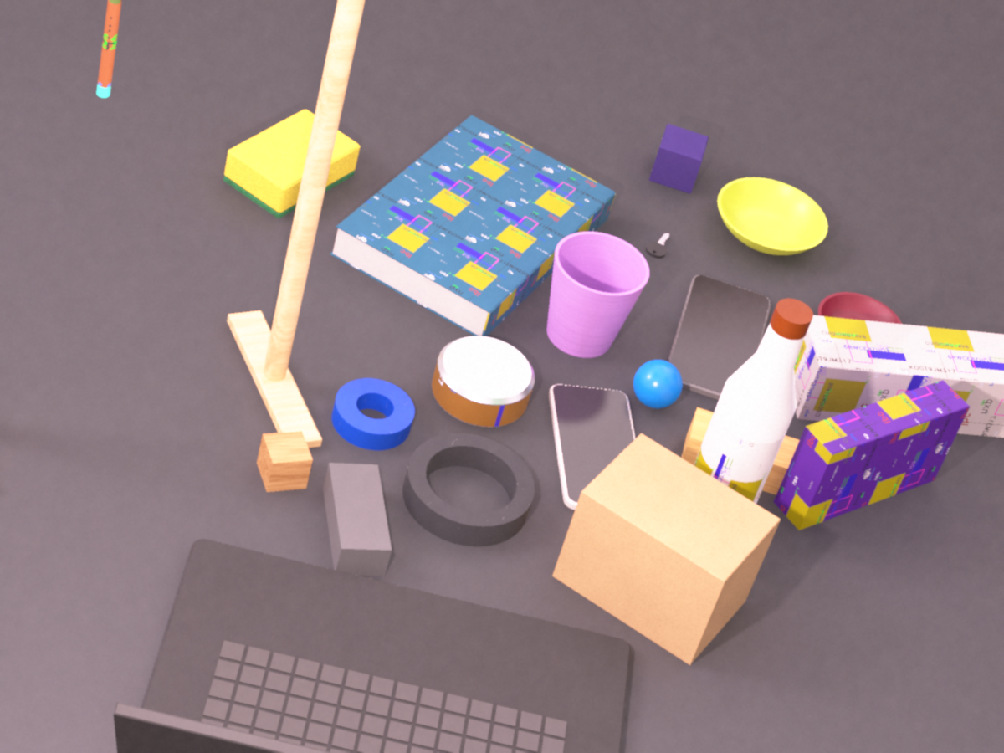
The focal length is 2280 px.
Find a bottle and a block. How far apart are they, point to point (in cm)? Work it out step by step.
Bottle: pixel (756, 407), depth ≈ 181.4 cm
Block: pixel (356, 519), depth ≈ 179.4 cm
Gap across the image ≈ 32.8 cm
Depth gap = 181.4 − 179.4 = 2.0 cm
Straight-line distance = √(gap across the image² + depth gap²) = √(32.8² + 2.0²) = 32.9 cm
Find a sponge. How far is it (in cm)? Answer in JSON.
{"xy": [282, 163], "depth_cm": 209.6}
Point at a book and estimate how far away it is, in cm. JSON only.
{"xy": [471, 225], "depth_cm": 209.5}
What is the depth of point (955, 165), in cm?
240.4
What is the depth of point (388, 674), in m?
1.709
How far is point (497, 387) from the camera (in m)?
1.936
